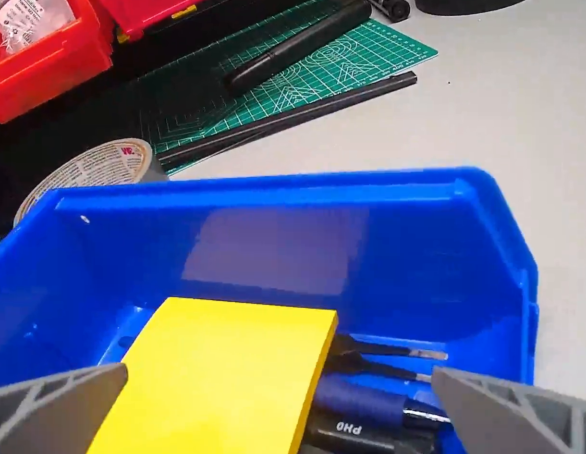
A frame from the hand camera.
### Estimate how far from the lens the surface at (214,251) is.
0.170 meters.

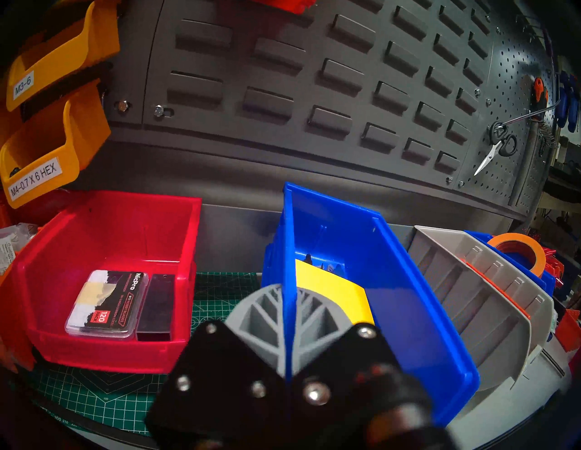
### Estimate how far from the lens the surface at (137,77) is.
0.172 meters.

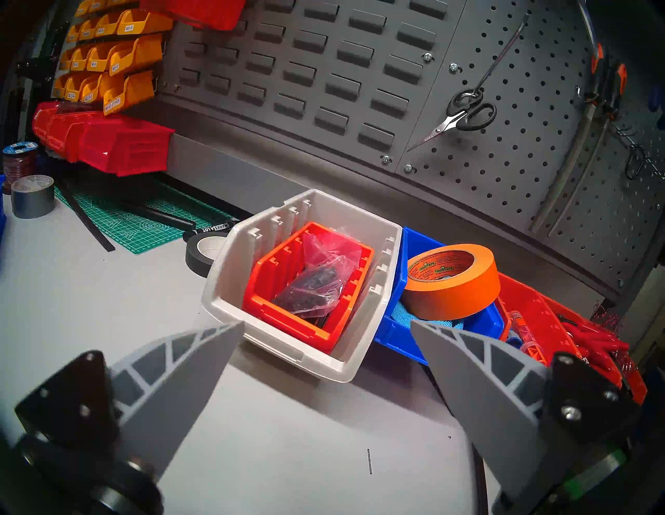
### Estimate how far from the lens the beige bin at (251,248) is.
0.241 meters.

